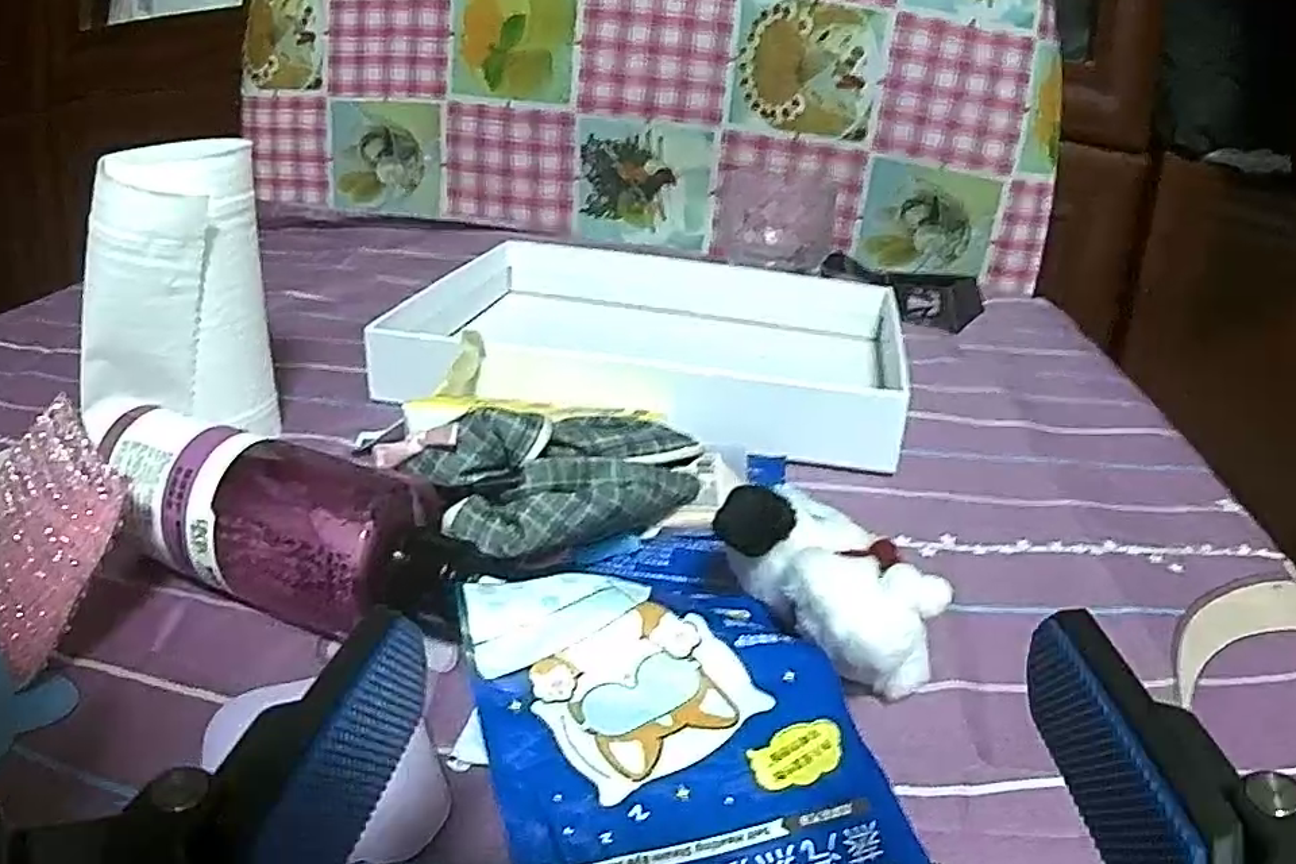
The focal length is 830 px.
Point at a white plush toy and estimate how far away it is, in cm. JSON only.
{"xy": [841, 587], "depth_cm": 22.7}
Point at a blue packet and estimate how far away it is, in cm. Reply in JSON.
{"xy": [714, 849], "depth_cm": 17.2}
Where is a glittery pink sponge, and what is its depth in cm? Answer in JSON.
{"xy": [54, 502], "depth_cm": 20.4}
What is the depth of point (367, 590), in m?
0.217
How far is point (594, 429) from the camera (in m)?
0.283
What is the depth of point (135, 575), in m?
0.245
